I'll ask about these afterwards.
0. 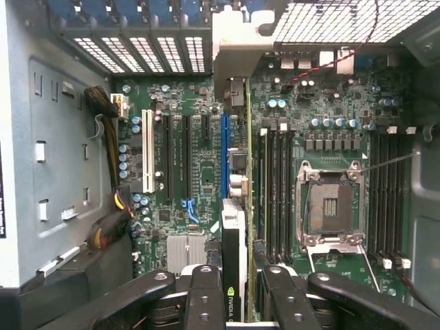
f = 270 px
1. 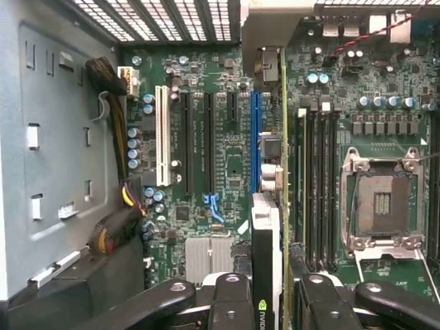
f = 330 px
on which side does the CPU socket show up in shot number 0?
right

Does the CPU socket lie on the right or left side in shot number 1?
right

